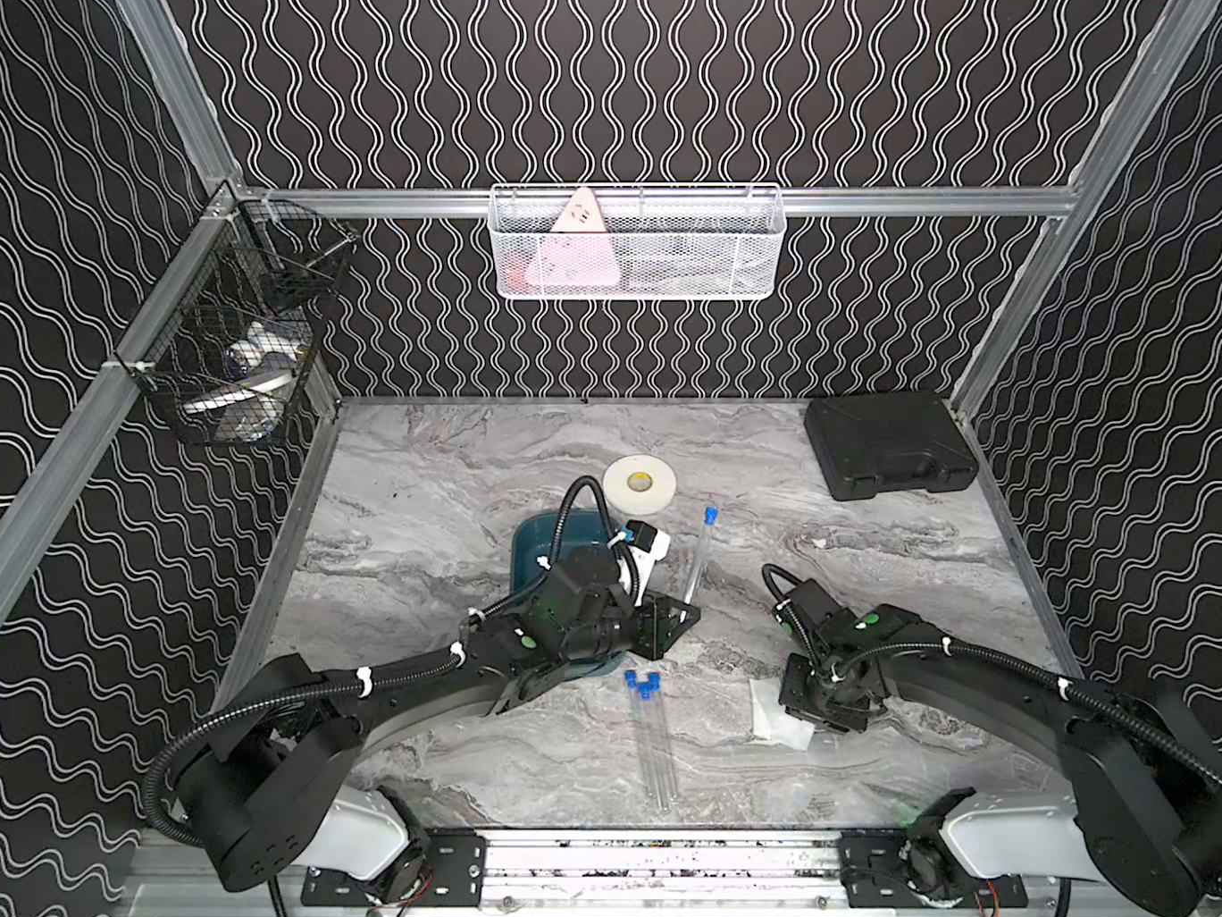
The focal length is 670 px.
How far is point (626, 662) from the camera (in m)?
0.920
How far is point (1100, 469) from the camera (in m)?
0.909
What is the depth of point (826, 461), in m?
1.097
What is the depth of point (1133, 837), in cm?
42.9
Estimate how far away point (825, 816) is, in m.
0.801
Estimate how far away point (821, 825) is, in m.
0.795
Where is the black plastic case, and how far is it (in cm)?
(868, 443), 111.0 cm
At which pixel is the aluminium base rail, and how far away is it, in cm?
(400, 869), 65.1 cm
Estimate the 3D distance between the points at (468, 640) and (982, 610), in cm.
76.7
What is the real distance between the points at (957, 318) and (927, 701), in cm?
78.0
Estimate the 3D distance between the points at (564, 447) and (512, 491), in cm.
12.6
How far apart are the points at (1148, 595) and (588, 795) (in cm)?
73.1
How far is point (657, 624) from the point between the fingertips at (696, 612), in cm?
10.8
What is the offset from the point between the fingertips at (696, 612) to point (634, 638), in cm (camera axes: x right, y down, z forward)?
-7.7, 1.1, -8.2
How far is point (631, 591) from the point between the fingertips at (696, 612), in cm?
13.8
